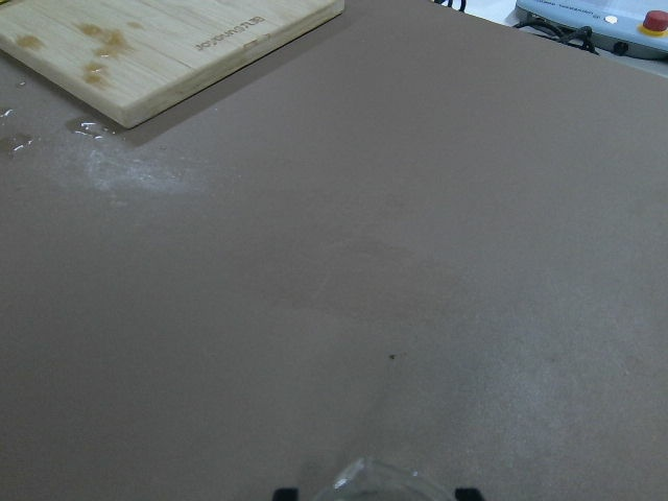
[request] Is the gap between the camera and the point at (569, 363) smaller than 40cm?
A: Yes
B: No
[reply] A: Yes
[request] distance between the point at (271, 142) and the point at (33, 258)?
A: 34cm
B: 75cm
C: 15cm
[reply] C: 15cm
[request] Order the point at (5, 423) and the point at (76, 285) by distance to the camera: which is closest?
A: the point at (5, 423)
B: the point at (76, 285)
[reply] A: the point at (5, 423)
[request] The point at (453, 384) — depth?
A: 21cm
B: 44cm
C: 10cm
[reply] A: 21cm
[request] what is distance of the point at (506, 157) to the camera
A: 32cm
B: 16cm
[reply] A: 32cm
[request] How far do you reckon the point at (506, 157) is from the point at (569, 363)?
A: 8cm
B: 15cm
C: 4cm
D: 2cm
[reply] B: 15cm
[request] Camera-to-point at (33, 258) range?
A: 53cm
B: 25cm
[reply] B: 25cm
